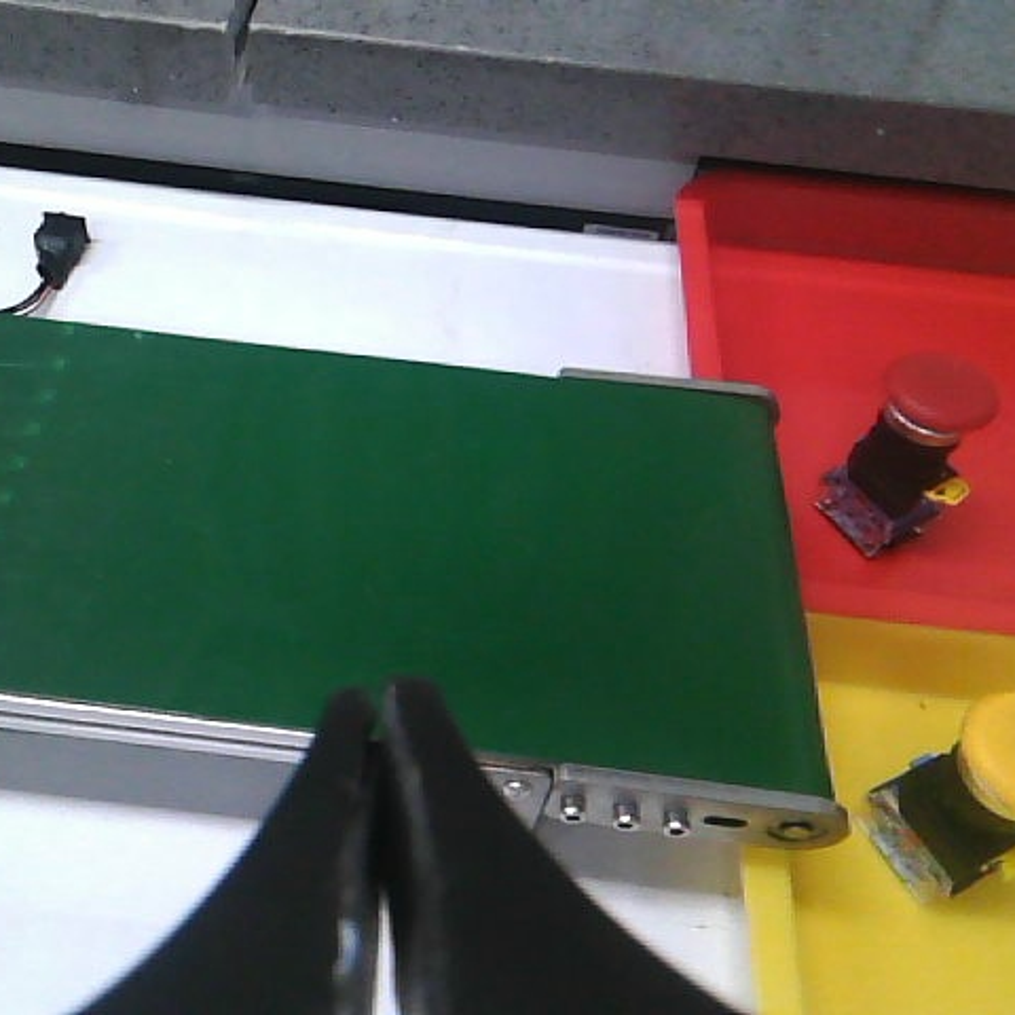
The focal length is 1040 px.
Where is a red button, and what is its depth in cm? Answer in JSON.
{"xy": [939, 392], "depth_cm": 36.7}
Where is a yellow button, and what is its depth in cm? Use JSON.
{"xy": [1005, 728], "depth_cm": 29.2}
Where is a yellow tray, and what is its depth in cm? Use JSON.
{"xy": [846, 942], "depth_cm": 32.4}
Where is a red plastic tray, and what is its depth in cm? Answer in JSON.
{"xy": [817, 280], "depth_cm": 52.2}
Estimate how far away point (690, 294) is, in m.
0.465
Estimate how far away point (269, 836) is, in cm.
8.4
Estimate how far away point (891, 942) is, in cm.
32.5
